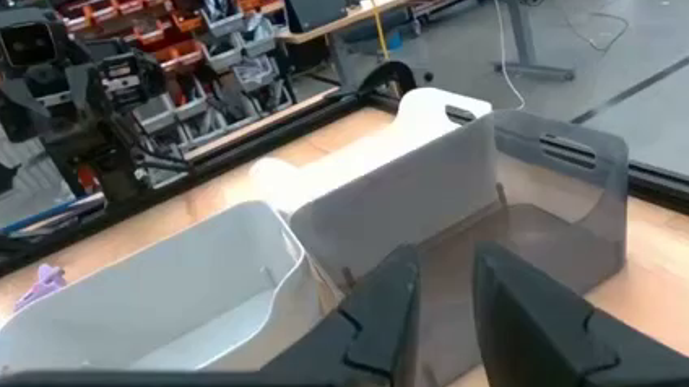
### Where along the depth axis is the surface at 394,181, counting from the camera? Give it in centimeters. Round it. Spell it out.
Thirty-nine centimetres

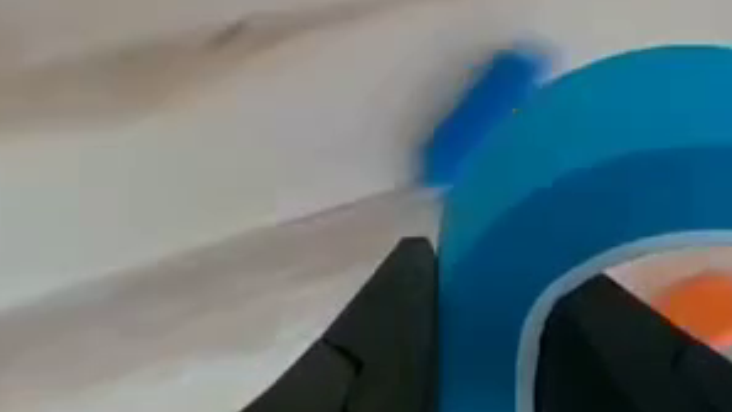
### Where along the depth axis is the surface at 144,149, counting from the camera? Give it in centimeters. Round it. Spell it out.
Seventeen centimetres

